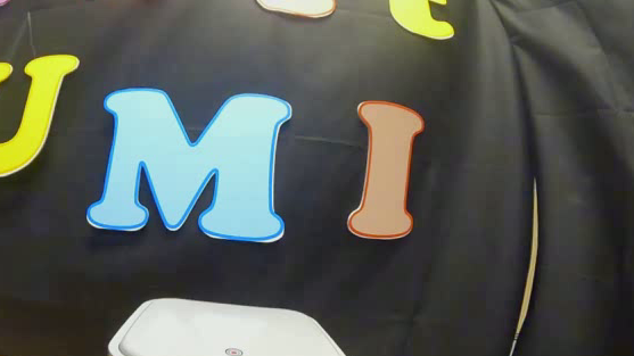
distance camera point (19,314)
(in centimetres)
It's about 46.8 cm away.
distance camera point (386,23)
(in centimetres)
It's about 77.8 cm away.
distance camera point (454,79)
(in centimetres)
It's about 79.1 cm away.
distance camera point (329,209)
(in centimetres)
It's about 66.5 cm away.
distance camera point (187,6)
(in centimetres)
It's about 66.9 cm away.
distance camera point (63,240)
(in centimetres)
It's about 52.0 cm away.
